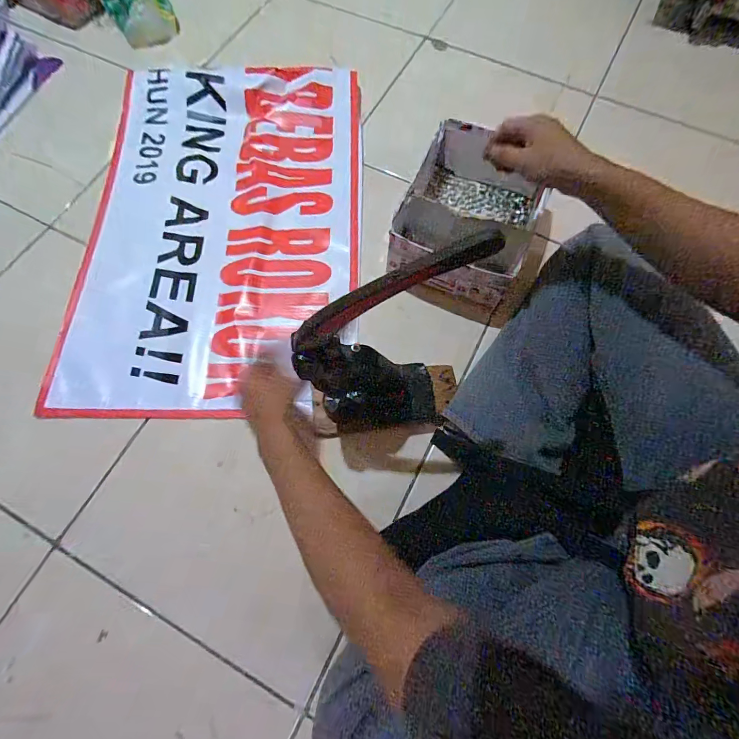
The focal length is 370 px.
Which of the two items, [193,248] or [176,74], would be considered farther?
[176,74]

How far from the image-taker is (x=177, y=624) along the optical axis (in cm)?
48.2

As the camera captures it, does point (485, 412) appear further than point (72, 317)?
No

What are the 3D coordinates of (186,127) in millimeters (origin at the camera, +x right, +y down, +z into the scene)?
(-386, -509, 776)

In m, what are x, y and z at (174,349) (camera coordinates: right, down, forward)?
(-0.323, -0.032, 0.609)

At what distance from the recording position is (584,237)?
1.770 ft

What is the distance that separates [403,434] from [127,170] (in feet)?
2.486

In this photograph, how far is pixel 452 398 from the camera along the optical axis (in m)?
0.568

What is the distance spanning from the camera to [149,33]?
862 millimetres

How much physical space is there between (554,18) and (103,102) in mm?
1190

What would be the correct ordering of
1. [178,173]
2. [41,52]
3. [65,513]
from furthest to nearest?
[41,52], [178,173], [65,513]

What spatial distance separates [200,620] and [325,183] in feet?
2.455

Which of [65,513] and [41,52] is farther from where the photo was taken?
[41,52]

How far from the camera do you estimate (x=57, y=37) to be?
2.962 ft

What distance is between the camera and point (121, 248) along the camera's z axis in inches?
26.46

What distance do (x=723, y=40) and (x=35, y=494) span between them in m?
1.629

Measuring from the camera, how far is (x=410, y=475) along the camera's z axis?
550mm

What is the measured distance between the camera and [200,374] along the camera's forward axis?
0.592m

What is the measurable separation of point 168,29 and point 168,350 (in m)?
0.855

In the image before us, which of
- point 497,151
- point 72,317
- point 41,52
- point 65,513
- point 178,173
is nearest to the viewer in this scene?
point 497,151

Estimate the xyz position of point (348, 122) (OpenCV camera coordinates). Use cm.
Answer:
(-4.3, -50.3, 75.0)

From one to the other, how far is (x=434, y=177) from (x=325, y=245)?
0.247 metres

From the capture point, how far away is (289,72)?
0.773m
